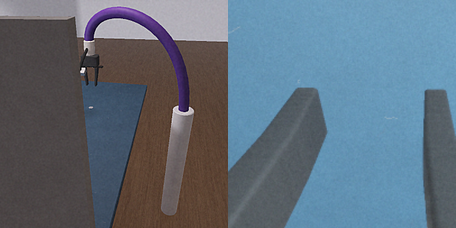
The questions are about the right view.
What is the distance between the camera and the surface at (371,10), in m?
The depth is 0.150 m.
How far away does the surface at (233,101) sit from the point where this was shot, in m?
Roughly 0.211 m from the viewpoint.
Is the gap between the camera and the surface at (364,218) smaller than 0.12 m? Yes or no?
No
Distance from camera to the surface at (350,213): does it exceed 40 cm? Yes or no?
No
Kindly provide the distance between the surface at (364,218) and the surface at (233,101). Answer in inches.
5.5 in
